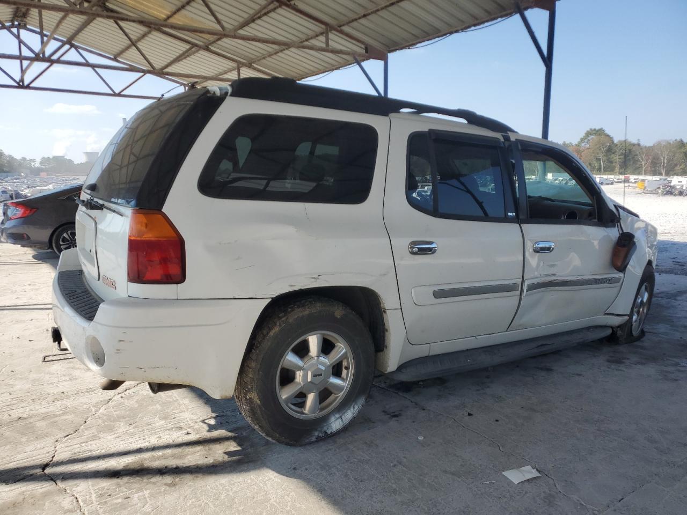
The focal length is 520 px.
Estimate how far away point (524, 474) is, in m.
2.622
